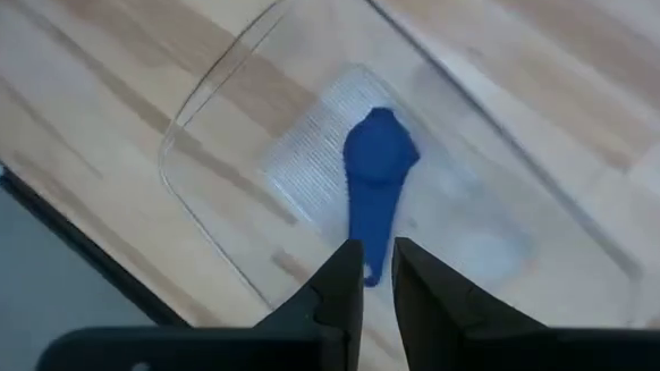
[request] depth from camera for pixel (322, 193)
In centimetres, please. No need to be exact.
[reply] Roughly 31 centimetres from the viewpoint.
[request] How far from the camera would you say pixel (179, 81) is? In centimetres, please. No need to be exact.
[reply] Around 33 centimetres.
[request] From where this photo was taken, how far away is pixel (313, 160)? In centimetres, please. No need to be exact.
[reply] Roughly 31 centimetres from the viewpoint.
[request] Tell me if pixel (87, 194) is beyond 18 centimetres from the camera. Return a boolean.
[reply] True
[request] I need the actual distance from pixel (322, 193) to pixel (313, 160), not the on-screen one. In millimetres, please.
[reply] About 28 millimetres.
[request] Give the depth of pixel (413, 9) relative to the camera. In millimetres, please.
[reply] It's roughly 281 millimetres from the lens.
